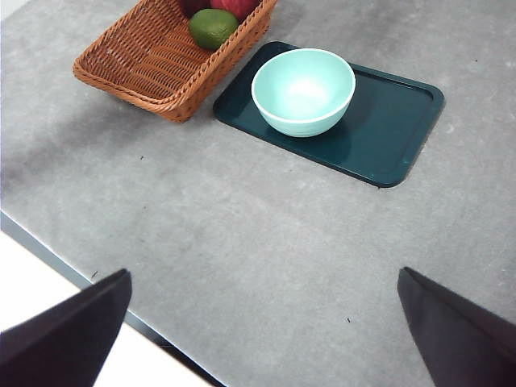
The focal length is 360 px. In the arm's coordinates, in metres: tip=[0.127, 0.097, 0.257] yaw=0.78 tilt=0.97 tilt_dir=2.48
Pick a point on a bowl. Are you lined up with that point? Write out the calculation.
Bowl: at (304, 90)
Going straight down, the gripper lands at: (315, 376)
Offset right in the picture ≈ 0.012 m (measured in the arm's xy plane; from this camera angle, the point appears left of the landing spot)
Offset up in the picture ≈ 0.331 m
Picture right, in the arm's axes = (cos(yaw), sin(yaw)) = (cos(0.78), sin(0.78)) = (0.711, 0.703)
Picture up, in the arm's axes = (-sin(yaw), cos(yaw)) = (-0.703, 0.711)
Move = offset right × picture right + offset up × picture up = 0.012 × (0.711, 0.703) + 0.331 × (-0.703, 0.711) = (-0.224, 0.244) m
Target = tip + move = (0.127, 0.097) + (-0.224, 0.244) = (-0.097, 0.341) m
Distance to move = √((-0.224)² + 0.244²) = 0.331 m
Lined up (within 0.02 m)? 0.331 ≥ 0.02, so no
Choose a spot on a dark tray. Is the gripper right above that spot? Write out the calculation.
Dark tray: at (387, 130)
Going straight down, the gripper lands at: (315, 376)
Offset right in the picture ≈ 0.107 m
Offset up in the picture ≈ 0.266 m
Picture right, in the arm's axes = (cos(yaw), sin(yaw)) = (cos(0.78), sin(0.78)) = (0.711, 0.703)
Picture up, in the arm's axes = (-sin(yaw), cos(yaw)) = (-0.703, 0.711)
Move = offset right × picture right + offset up × picture up = 0.107 × (0.711, 0.703) + 0.266 × (-0.703, 0.711) = (-0.111, 0.264) m
Target = tip + move = (0.127, 0.097) + (-0.111, 0.264) = (0.016, 0.361) m
Distance to move = √((-0.111)² + 0.264²) = 0.286 m
Lined up (within 0.02 m)? 0.286 ≥ 0.02, so no
